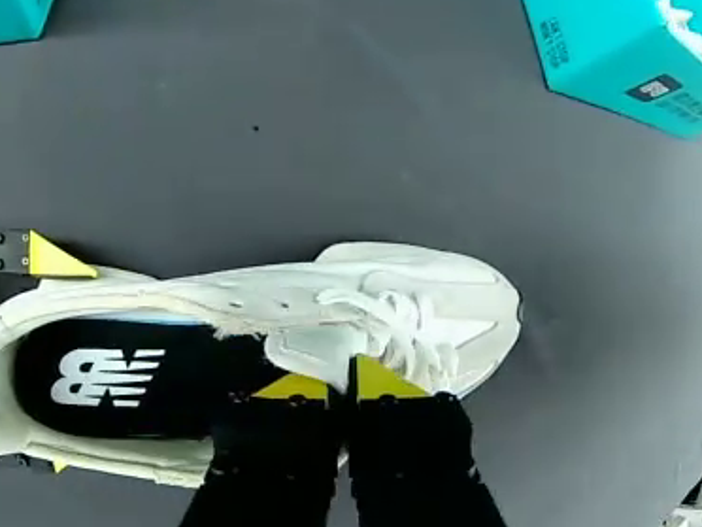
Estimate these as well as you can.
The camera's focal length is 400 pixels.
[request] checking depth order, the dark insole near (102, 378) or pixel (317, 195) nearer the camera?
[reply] the dark insole near (102, 378)
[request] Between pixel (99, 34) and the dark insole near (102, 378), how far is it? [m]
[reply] 0.208 meters
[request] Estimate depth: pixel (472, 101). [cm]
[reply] 27.9 centimeters
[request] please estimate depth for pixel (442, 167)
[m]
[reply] 0.266 meters
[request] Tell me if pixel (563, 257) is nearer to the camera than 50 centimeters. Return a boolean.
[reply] true
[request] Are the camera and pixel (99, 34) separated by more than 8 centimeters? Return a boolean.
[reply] true
